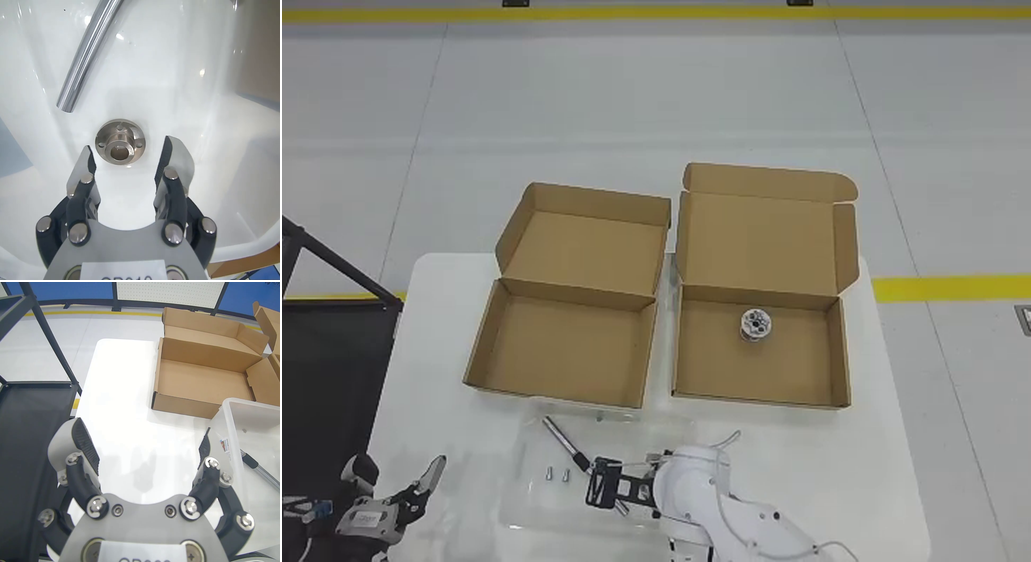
Taking depth into account, the surface at <51, 139> and the metal flange hub at <120, 145> are 9 cm apart.
Taking depth into account, the surface at <107, 204> and the chrome rod at <85, 56> are 22 cm apart.
Taking depth into account, the surface at <66, 71> and the surface at <133, 53> are 7 cm apart.
Taking depth into account, the surface at <144, 60> and the surface at <90, 126> are 9 cm apart.
